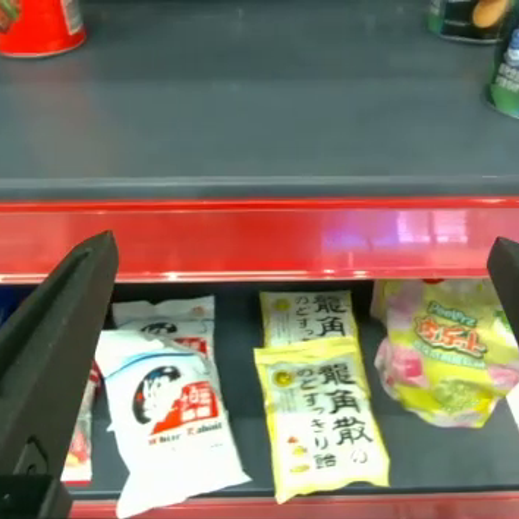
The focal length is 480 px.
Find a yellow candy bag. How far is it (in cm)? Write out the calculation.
Position in the image: (327, 447)
Edge pixels: (310, 342), (334, 488)
Apparent size = sqrt((334 - 310)**2 + (488 - 342)**2) = 148 px
Real size ~ 17.2 cm
Distance = focal length * real size / apparent size = 480 * 17.2 / 148 = 55.8 cm
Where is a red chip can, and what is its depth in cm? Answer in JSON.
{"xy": [34, 28], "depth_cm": 32.1}
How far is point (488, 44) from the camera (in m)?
0.351
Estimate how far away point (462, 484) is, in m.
0.510
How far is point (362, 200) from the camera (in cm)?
22.4
